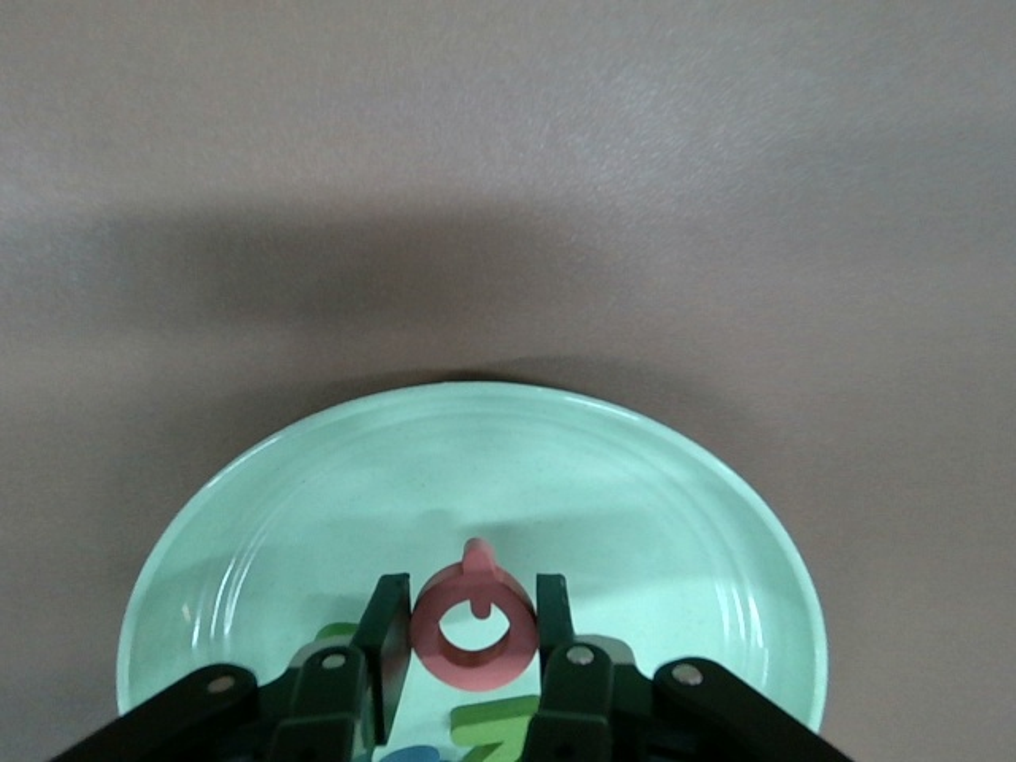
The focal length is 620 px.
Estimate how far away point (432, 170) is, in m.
0.157
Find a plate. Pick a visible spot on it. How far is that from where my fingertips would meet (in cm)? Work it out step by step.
Where the fingertips would meet: pixel (470, 607), depth ~ 16.4 cm
Plate: pixel (580, 488), depth ~ 17.8 cm
Forward = object depth - fingertip depth = 17.8 - 16.4 = 1.4 cm
Right of the fingertips ~ 3.1 cm
Down from the fingertips ~ -2.9 cm
Straight-line distance = sqrt(forward**2 + right**2 + down**2) = sqrt(1.4**2 + 3.1**2 + (-2.9)**2) = 4.5 cm
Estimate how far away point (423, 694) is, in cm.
19.7
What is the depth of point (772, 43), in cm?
15.2
